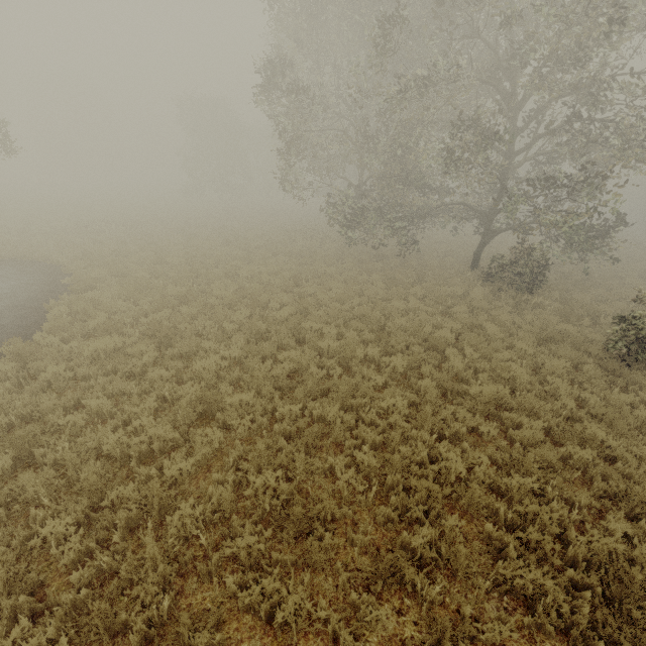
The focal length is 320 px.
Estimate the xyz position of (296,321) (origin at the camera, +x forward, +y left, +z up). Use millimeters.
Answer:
(10211, 846, 48)

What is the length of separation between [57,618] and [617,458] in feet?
29.6

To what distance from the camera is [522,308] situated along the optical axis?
13.5m

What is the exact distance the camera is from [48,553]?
4395 millimetres

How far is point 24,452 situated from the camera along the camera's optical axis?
5.55m

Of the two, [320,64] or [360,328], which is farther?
[320,64]

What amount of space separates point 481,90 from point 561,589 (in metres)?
21.2

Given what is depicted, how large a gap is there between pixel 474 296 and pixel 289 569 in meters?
12.5

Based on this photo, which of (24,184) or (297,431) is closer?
(297,431)

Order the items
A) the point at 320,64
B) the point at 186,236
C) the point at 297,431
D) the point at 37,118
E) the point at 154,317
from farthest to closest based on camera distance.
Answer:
the point at 37,118 > the point at 186,236 > the point at 320,64 > the point at 154,317 > the point at 297,431

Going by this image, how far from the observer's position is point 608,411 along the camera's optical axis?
7.45 metres

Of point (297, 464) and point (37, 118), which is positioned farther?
point (37, 118)

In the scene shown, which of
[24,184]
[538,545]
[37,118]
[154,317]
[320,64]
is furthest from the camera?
[37,118]

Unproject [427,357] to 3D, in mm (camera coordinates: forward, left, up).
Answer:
(9250, -2992, -997)

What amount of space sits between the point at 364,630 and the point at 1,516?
529 centimetres

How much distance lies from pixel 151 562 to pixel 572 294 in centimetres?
1923

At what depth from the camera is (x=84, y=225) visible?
2244cm

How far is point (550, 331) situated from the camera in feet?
37.0

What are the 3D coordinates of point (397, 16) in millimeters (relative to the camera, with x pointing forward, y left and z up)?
(10867, -2496, 10307)

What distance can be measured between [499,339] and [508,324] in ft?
4.47

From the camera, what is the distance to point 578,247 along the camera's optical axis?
50.0ft
